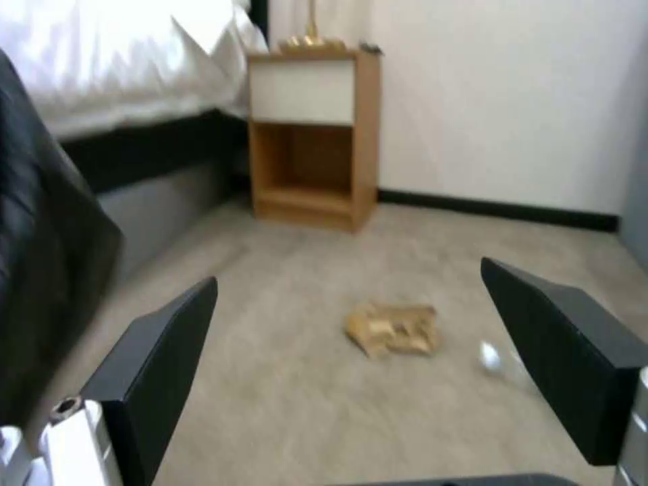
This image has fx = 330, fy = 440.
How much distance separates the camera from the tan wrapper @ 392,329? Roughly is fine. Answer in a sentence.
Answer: The depth of the tan wrapper @ 392,329 is 0.65m.
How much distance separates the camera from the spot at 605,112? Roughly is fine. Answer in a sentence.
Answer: The depth of the spot at 605,112 is 1.05m.
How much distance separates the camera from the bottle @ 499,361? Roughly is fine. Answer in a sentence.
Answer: The depth of the bottle @ 499,361 is 0.58m.
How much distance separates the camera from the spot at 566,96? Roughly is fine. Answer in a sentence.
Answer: The depth of the spot at 566,96 is 1.07m.
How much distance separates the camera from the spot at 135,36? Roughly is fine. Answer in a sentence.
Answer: The depth of the spot at 135,36 is 0.75m.
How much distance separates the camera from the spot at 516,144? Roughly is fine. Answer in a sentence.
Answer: The depth of the spot at 516,144 is 1.16m.
